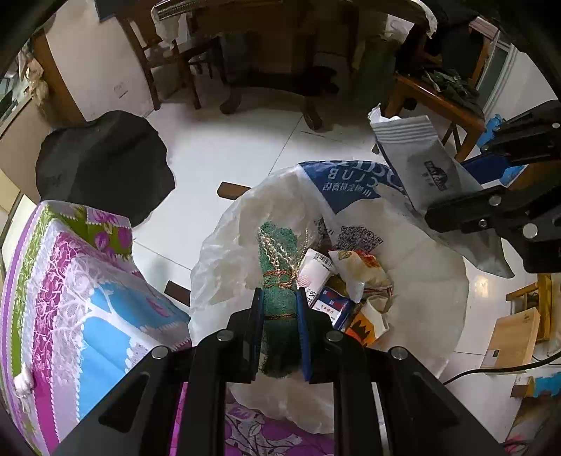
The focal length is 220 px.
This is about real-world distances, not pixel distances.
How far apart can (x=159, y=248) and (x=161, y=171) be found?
0.37 m

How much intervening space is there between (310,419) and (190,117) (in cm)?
136.6

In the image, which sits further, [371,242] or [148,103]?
[148,103]

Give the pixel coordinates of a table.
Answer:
(263, 52)

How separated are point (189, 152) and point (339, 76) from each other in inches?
42.26

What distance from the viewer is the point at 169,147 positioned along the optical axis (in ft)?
3.07

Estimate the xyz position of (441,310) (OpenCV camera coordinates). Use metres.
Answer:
(0.153, 0.068, 0.153)

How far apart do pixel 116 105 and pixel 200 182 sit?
3.053 ft

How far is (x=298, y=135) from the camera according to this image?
909mm

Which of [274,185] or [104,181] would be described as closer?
[274,185]

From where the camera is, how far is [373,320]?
23.0 centimetres

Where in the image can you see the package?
(421, 165)

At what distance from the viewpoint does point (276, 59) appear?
0.79 meters

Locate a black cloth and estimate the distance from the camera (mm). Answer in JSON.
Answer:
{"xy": [105, 165], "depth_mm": 655}

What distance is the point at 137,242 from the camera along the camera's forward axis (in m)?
0.70

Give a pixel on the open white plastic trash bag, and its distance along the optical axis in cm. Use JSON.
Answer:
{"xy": [431, 297], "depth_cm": 17.5}

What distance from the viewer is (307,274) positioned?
29.0 cm

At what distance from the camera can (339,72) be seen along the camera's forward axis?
1.07 metres

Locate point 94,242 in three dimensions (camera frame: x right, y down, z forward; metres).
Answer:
(-0.352, 0.007, 0.297)

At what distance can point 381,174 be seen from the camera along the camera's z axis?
0.628 feet

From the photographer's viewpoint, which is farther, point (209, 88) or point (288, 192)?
point (209, 88)
